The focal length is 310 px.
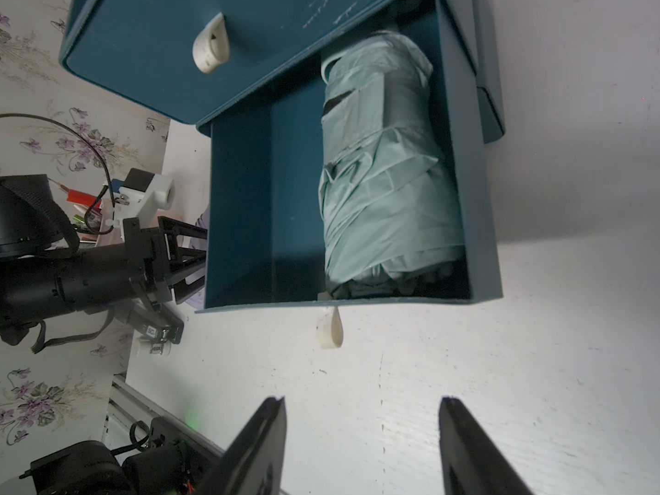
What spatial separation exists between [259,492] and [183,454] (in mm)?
423

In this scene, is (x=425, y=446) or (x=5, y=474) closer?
(x=425, y=446)

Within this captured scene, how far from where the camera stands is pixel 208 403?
1.407ft

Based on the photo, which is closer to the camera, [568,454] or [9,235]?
[568,454]

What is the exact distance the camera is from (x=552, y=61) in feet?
0.694

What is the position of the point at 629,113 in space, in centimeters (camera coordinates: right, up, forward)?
(19.0, 8.0, 17.9)

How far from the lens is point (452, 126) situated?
0.115 metres

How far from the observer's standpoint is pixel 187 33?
151 mm

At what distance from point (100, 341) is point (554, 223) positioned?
2.478 ft

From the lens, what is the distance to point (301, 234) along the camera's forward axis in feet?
0.818

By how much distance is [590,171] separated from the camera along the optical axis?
0.621ft

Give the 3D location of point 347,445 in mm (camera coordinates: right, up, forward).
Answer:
(17, -164, 282)

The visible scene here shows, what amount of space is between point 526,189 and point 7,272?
43.9 centimetres

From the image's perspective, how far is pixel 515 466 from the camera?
19.7 cm

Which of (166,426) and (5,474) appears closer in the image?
(166,426)

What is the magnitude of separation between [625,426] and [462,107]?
0.626 feet

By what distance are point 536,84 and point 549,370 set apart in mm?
190

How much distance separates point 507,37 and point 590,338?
0.218m

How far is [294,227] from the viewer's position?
0.255m

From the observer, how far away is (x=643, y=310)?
165mm

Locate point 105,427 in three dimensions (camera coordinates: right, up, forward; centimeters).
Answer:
(-41.9, -31.5, 63.0)

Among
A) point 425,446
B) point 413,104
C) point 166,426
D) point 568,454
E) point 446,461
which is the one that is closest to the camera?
point 446,461

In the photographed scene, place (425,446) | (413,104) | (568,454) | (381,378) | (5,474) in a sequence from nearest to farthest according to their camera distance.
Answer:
(413,104)
(568,454)
(425,446)
(381,378)
(5,474)
